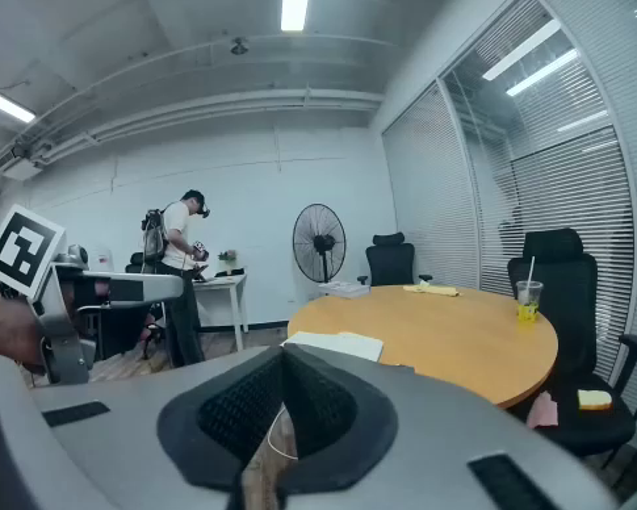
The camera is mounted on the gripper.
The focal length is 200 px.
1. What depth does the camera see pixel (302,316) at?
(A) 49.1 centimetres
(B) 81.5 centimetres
(B) 81.5 centimetres
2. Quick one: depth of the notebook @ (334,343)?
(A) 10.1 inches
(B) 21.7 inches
(B) 21.7 inches
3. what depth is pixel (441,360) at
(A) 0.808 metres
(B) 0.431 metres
(B) 0.431 metres
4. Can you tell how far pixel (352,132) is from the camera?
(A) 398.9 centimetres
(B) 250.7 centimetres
(B) 250.7 centimetres
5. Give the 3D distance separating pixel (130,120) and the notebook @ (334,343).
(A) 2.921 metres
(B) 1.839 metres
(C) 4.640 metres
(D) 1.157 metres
(A) 2.921 metres
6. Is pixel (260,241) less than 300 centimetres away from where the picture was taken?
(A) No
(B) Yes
(B) Yes
